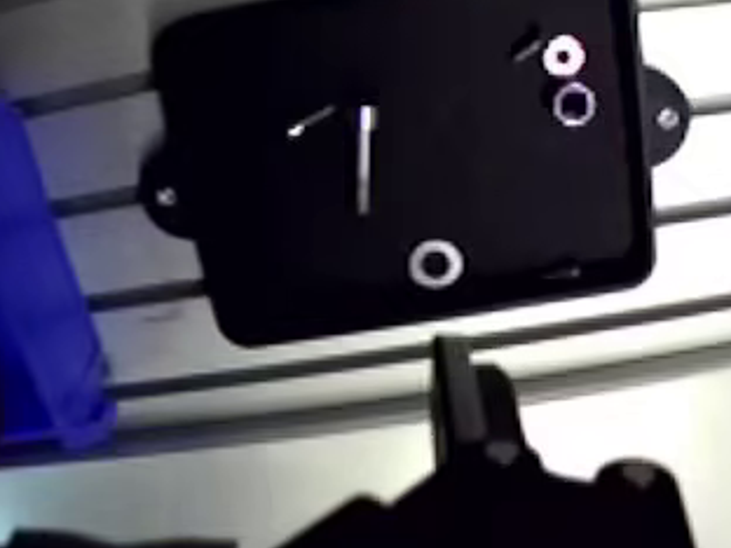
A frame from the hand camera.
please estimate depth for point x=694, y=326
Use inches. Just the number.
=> 16.7
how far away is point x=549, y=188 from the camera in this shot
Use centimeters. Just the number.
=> 39.1
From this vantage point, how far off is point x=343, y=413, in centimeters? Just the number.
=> 44.1
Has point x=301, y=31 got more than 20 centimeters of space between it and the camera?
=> yes
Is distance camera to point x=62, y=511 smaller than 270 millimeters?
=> no
